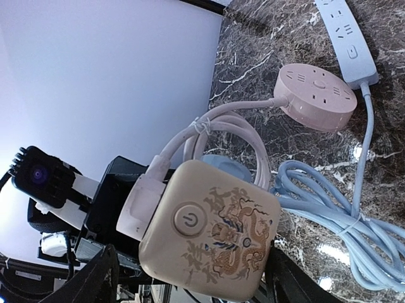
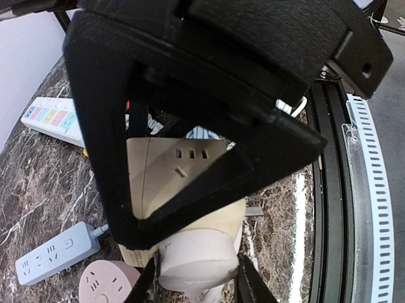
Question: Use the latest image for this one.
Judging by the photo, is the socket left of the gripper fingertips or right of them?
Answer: left

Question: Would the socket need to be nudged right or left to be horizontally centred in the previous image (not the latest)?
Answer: left

